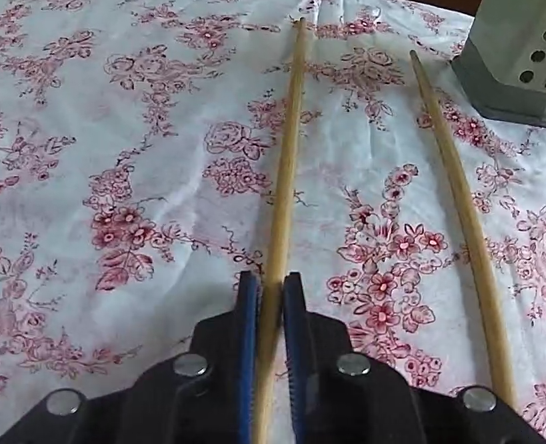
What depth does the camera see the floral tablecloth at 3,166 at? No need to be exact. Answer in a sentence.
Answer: Along the camera's viewing axis, the floral tablecloth at 3,166 is 15 cm out.
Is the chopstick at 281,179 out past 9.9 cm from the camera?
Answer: yep
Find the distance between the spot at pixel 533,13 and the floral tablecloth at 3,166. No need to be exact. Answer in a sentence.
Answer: A string stretched from the spot at pixel 533,13 to the floral tablecloth at 3,166 would measure 26 cm.
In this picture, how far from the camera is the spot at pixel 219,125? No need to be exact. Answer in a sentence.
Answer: The z-distance from the camera to the spot at pixel 219,125 is 18 cm.
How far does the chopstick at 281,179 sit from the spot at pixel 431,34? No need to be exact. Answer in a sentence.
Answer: From the spot at pixel 431,34 to the chopstick at 281,179 it is 18 cm.
